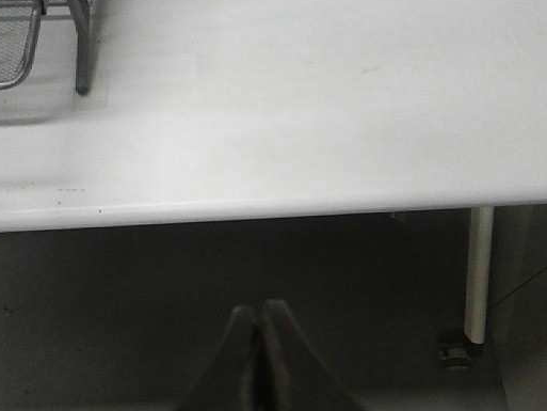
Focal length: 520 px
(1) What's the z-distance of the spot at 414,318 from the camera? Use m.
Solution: Roughly 1.121 m
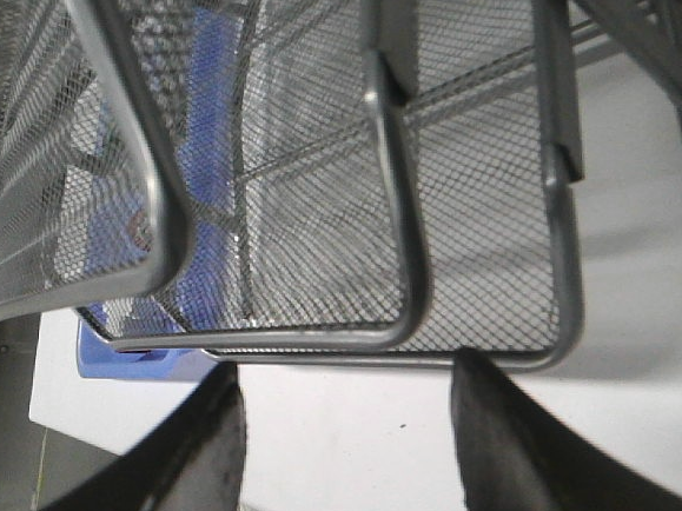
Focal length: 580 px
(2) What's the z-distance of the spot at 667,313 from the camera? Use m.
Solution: Roughly 0.187 m
